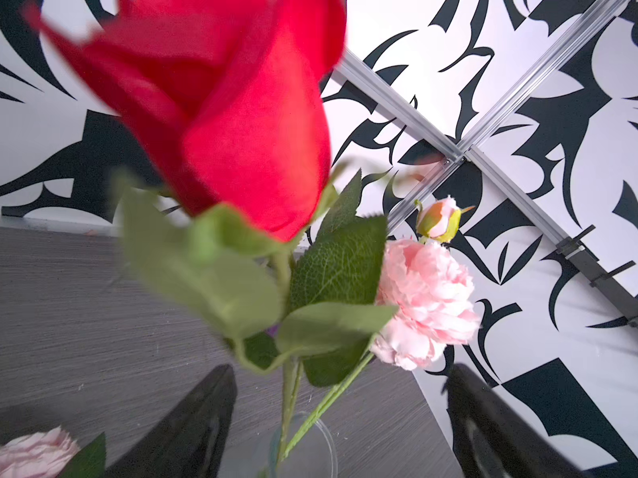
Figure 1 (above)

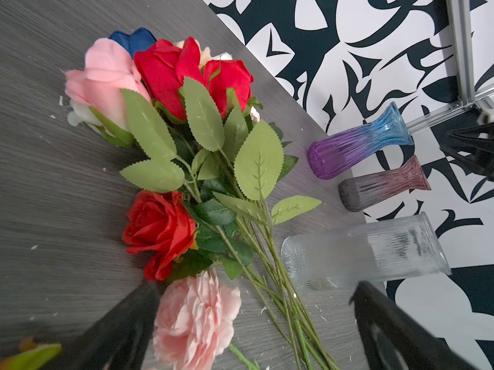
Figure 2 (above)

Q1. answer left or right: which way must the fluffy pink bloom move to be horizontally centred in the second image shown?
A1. Right

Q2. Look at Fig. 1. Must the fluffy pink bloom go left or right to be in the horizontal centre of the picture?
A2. Right

